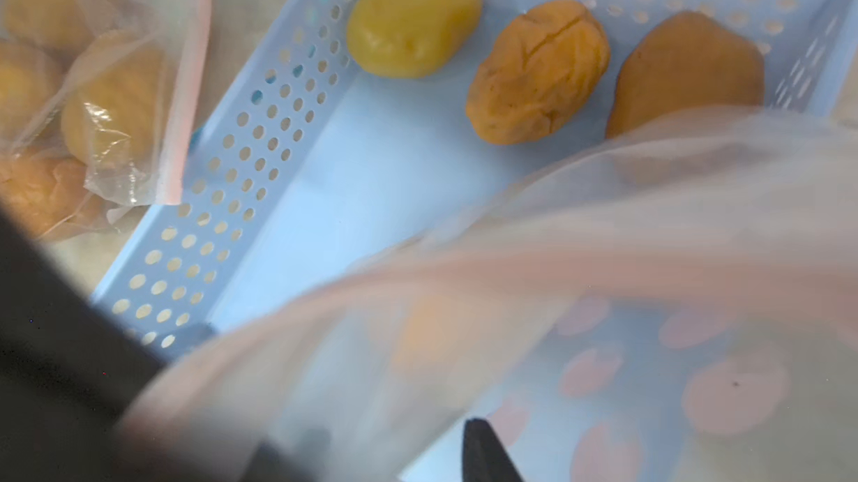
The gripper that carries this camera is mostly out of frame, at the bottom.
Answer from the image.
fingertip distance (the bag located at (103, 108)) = 0.26 m
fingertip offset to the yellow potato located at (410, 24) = 0.01 m to the right / 0.04 m up / 0.23 m forward
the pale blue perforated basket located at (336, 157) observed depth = 0.32 m
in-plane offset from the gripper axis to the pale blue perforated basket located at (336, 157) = 0.04 m to the left / 0.04 m down
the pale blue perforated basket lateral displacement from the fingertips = 0.04 m to the left
